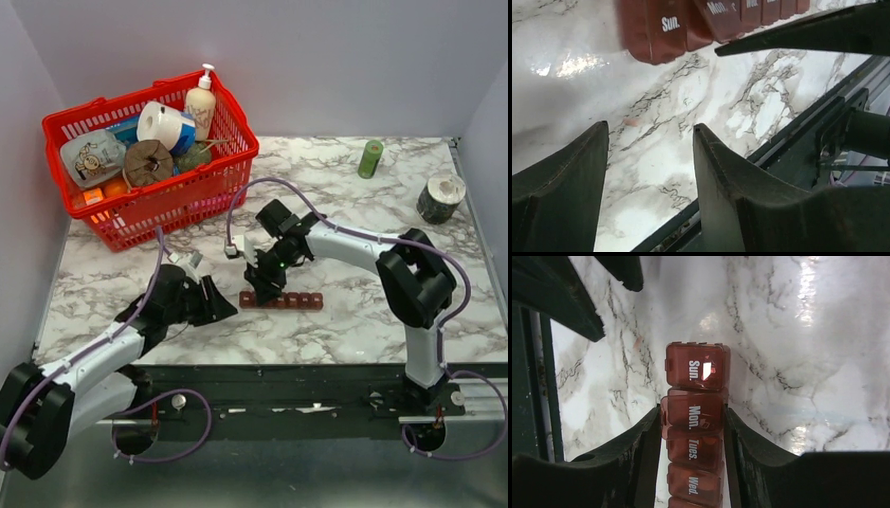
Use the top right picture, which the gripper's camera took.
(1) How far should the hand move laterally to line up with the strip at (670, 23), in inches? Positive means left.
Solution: -0.4
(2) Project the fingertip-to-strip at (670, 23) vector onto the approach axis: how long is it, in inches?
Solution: 2.0
